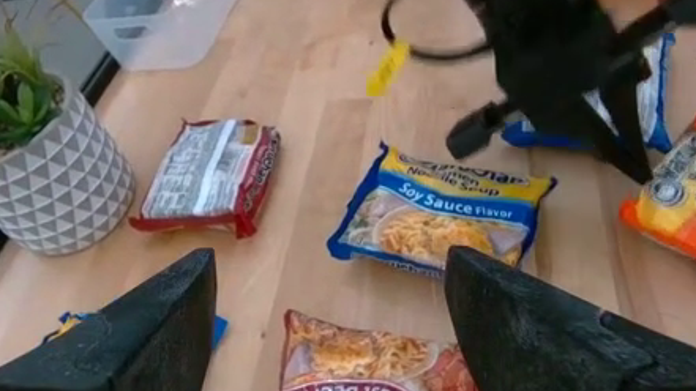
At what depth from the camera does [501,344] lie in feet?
0.292

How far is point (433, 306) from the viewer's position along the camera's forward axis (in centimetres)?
36.9

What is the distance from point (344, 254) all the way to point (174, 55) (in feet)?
1.226

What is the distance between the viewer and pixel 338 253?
38.0 centimetres

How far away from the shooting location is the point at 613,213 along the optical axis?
0.392m

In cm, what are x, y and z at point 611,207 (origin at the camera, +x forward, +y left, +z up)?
(39.5, -19.1, -0.8)

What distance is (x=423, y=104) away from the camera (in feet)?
1.637

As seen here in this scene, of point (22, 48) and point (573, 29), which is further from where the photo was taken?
point (22, 48)

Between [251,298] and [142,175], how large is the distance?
0.204 metres

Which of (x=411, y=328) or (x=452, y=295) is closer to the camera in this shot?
(x=452, y=295)

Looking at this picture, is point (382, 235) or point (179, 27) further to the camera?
point (179, 27)

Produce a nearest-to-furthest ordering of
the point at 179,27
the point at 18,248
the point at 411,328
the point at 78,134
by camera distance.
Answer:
the point at 411,328
the point at 78,134
the point at 18,248
the point at 179,27

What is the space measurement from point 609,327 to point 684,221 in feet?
1.062

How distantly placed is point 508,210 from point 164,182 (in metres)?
0.288

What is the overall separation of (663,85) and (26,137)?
50.9 centimetres

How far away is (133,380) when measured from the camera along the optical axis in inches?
2.34

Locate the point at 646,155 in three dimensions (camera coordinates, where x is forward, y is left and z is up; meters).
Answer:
(0.342, -0.187, 0.026)

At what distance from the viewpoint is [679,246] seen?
0.341m

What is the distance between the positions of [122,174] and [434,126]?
29.7cm

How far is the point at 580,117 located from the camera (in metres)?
0.332

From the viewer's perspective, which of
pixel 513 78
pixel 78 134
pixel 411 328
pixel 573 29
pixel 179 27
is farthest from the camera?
pixel 179 27

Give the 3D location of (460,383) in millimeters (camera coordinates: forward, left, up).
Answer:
(295, -61, -105)

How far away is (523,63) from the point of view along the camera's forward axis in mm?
306
